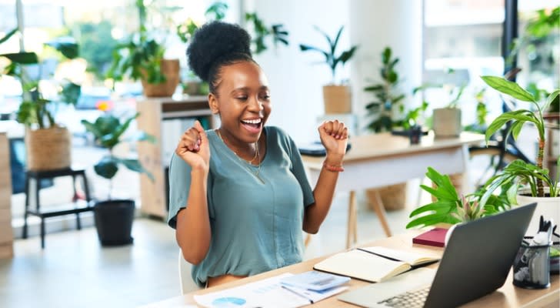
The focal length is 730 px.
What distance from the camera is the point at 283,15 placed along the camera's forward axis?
6930 millimetres

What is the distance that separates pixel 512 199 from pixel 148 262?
3434 mm

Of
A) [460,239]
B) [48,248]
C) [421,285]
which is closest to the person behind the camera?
[460,239]

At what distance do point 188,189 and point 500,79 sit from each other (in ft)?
3.00

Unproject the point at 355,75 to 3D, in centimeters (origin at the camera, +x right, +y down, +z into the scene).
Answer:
(69, -72, 666)

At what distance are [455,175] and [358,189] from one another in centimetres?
97

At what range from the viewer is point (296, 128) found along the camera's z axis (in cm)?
721

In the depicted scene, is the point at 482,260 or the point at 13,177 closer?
the point at 482,260

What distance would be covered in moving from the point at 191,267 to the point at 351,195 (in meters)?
2.57

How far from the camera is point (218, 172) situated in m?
2.19

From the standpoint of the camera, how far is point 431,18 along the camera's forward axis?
24.2 feet

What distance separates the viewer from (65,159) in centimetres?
552

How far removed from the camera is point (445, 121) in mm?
4699

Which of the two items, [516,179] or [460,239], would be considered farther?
[516,179]

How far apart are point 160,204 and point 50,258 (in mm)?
1219

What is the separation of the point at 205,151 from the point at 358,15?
15.7 feet

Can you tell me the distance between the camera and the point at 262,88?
7.28 feet

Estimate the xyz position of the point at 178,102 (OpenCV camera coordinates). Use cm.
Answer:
(-90, -45, 645)

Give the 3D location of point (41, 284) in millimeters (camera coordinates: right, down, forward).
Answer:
(-1470, 802, 4500)

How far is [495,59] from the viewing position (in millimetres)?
7230

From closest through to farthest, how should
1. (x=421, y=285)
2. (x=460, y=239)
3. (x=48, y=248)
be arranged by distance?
(x=460, y=239) → (x=421, y=285) → (x=48, y=248)

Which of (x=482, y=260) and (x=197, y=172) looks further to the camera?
(x=197, y=172)

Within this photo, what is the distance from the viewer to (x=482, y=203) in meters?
1.82
